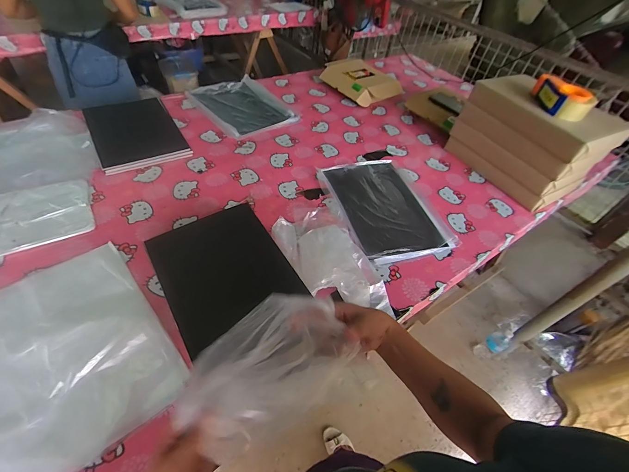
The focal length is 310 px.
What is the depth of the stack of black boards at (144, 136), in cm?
101.2
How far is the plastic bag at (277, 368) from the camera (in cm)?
37.2
